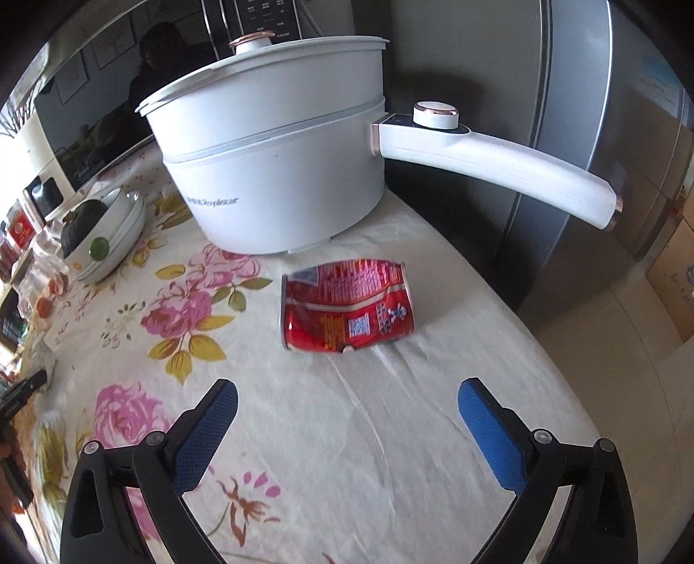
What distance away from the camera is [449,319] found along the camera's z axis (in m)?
0.185

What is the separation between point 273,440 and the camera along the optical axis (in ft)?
0.487

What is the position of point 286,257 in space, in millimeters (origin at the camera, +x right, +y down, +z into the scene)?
(-58, -45, 240)

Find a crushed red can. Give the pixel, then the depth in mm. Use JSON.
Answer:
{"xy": [347, 310], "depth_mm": 166}

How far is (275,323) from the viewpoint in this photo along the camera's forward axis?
200 millimetres

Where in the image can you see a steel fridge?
(574, 94)

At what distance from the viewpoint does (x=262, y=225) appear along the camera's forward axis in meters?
0.202

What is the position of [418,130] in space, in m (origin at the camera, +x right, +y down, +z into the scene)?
(0.050, -0.125, 0.157)

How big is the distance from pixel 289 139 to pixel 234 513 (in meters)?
0.244

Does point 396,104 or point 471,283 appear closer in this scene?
point 471,283

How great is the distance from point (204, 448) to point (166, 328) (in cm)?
18.3

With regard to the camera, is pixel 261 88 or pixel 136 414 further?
pixel 136 414

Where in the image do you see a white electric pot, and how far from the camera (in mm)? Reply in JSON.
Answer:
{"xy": [277, 174], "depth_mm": 167}

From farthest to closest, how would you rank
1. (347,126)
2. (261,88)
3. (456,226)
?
(456,226) > (347,126) > (261,88)

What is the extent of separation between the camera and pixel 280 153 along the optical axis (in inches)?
6.08

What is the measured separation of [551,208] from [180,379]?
1.230ft

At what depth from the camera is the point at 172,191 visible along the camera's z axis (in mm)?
364

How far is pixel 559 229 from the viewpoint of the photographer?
198 mm

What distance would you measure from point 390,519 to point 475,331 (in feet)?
0.450

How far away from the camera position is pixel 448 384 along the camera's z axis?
6.19 inches
